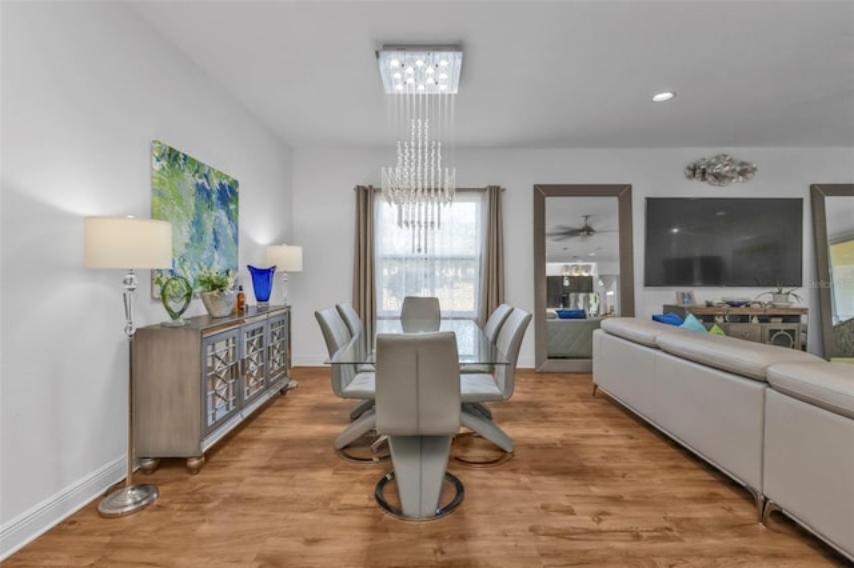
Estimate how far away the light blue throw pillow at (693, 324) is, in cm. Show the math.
Opposite edges: (681, 323), (707, 331)
True size: about 23.5 cm
Apparent size = sqrt((707 - 681)^2 + (331 - 323)^2) = 27 px
Focal length: about 370 px
Depth = focal length * true size / apparent size = 370 * 23.5 / 27 = 322.0 cm
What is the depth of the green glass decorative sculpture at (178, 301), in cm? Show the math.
Opposite edges: (175, 273), (175, 323)
True size: about 31.0 cm
Apparent size = 323 - 273 = 50 px
Depth = focal length * true size / apparent size = 370 * 31.0 / 50 = 229.4 cm
